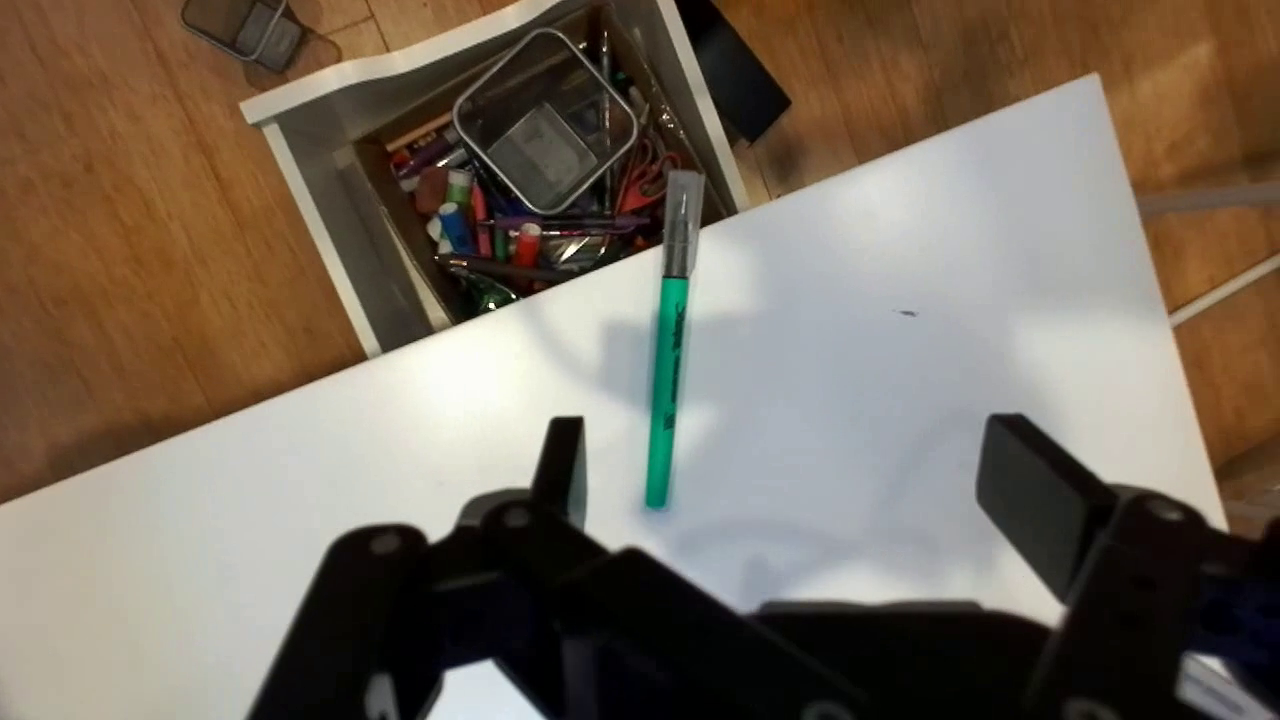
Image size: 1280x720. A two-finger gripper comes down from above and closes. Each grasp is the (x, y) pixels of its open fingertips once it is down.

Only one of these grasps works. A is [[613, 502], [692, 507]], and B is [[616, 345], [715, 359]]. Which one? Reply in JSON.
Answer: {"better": "B", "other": "off_balance"}

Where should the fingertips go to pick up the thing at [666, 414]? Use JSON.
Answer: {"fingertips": [[626, 338], [707, 344]]}

